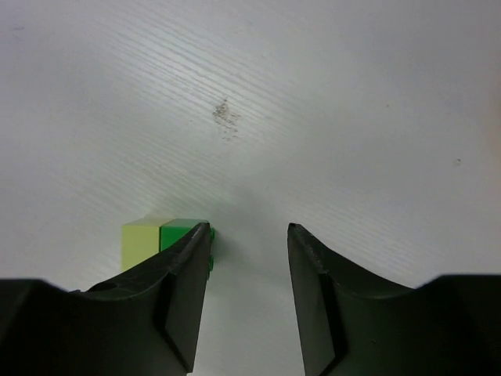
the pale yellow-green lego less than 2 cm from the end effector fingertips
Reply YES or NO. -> NO
